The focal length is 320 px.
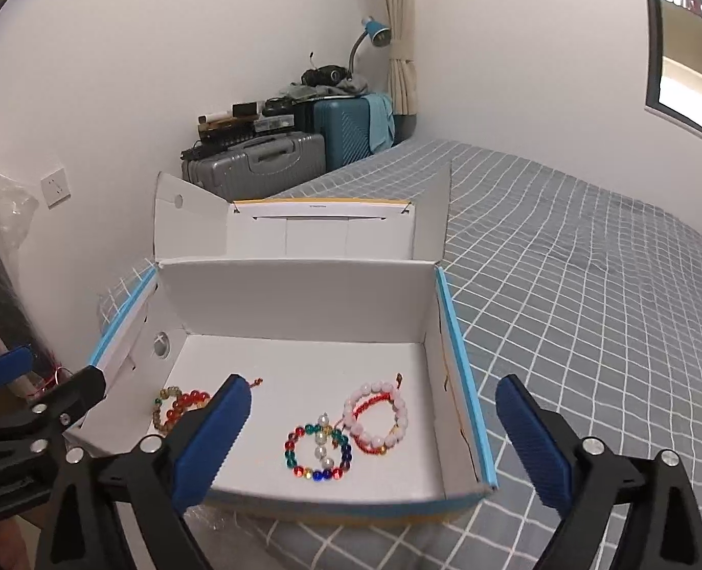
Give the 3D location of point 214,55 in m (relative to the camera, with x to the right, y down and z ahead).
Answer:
(-0.476, -0.768, 0.774)

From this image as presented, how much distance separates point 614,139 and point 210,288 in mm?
1301

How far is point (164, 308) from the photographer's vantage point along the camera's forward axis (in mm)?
348

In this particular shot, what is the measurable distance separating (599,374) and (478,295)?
22.6cm

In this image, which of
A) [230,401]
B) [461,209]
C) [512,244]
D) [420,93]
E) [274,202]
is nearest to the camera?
[230,401]

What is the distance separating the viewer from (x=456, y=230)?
2.191 ft

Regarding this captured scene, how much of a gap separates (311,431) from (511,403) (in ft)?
0.79

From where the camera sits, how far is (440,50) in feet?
3.31

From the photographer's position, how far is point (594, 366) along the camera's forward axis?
327 mm

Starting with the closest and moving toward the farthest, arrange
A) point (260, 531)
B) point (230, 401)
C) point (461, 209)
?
point (230, 401) < point (260, 531) < point (461, 209)

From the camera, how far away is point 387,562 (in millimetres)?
182

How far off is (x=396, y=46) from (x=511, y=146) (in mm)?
626

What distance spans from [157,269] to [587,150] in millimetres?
1315

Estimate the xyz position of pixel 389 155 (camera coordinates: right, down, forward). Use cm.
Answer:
(13.5, -47.9, 108.7)

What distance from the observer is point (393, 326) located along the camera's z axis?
368mm

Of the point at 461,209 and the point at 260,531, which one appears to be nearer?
the point at 260,531

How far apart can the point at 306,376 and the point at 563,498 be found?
32.0 cm

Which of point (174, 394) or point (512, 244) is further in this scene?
point (512, 244)

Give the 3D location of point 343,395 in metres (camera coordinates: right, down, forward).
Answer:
(-0.009, 0.119, 0.326)

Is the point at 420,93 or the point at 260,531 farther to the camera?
the point at 420,93

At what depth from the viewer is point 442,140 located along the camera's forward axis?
3.863ft

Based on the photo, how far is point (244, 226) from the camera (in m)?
0.55

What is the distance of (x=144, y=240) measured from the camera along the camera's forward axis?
88.4 centimetres
